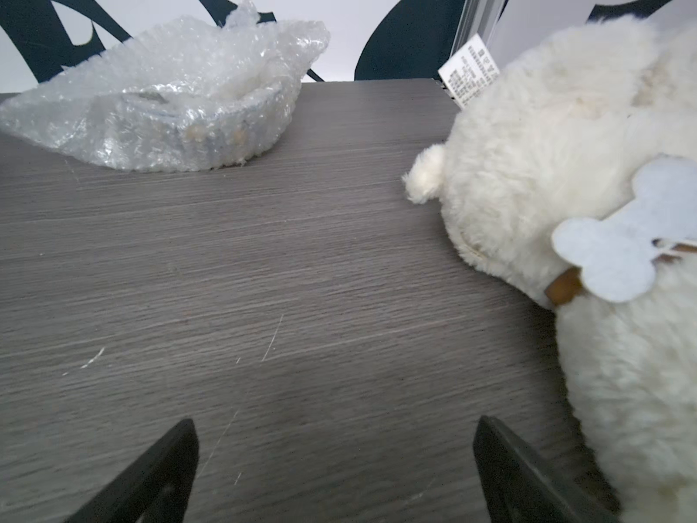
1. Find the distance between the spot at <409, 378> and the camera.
About 5.9 in.
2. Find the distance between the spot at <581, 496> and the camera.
About 2.5 in.
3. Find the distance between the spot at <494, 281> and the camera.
About 7.5 in.
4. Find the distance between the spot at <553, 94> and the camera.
About 5.8 in.
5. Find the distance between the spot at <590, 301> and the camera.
About 4.8 in.
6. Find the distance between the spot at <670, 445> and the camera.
About 3.6 in.
